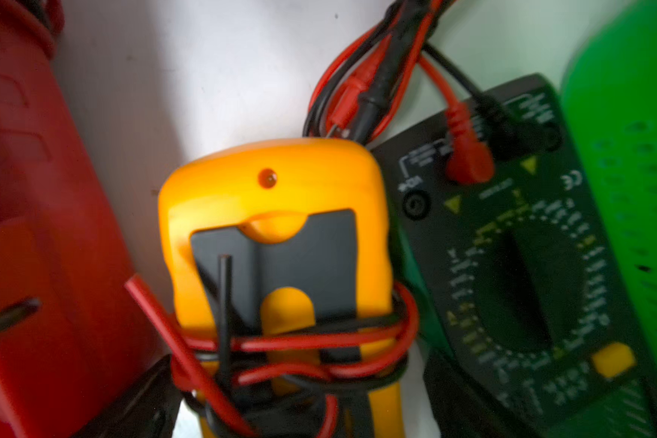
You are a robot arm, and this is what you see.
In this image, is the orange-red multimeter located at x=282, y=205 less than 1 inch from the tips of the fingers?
Nope.
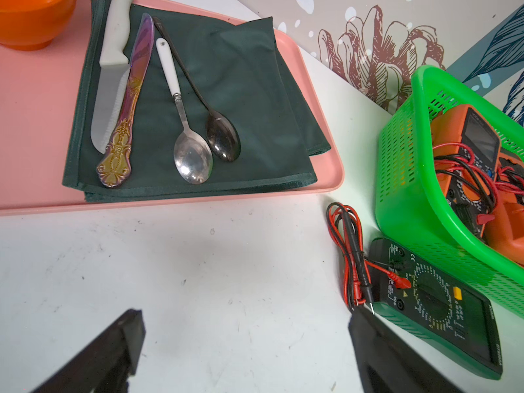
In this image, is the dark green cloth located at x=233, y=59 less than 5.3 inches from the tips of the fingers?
Nope.
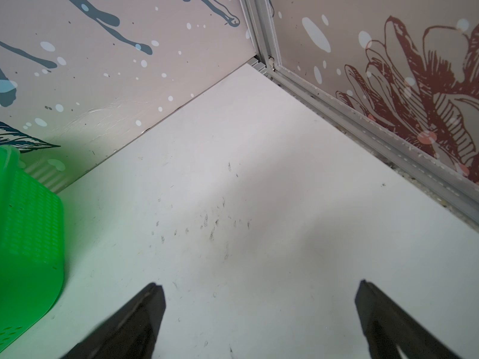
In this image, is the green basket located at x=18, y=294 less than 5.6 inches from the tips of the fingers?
Nope.
